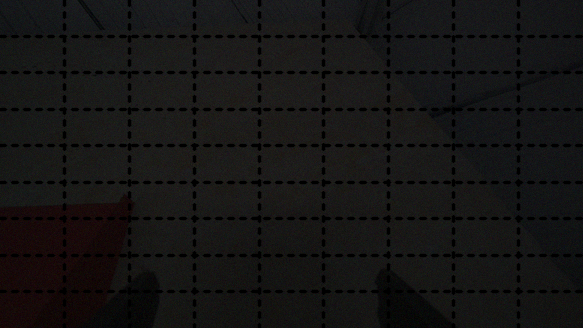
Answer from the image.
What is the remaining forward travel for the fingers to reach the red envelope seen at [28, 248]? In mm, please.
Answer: 38
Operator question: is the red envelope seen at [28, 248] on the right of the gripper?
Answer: no
